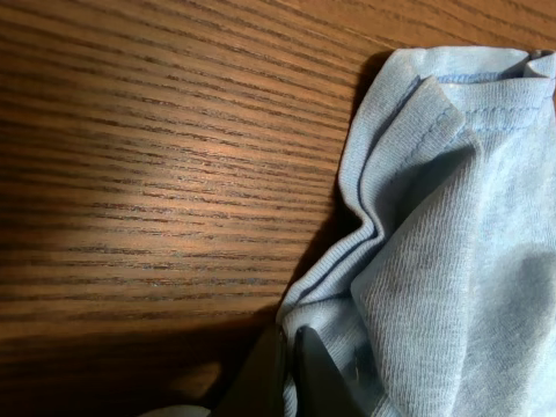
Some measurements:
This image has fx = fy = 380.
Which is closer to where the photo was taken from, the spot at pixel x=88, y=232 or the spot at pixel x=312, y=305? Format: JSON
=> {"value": "spot at pixel x=88, y=232"}
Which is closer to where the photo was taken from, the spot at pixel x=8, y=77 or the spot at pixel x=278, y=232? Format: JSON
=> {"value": "spot at pixel x=8, y=77"}
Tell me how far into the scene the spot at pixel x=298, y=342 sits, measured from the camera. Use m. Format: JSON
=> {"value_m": 0.082}
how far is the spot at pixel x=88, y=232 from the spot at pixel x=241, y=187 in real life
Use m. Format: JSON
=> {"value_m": 0.034}
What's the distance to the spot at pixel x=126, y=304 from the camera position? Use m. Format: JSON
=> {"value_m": 0.083}
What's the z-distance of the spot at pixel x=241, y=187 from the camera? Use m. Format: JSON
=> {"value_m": 0.091}
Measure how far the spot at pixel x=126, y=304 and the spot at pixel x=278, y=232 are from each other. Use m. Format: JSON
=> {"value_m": 0.039}
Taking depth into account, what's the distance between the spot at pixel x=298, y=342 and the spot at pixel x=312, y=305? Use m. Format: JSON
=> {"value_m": 0.019}
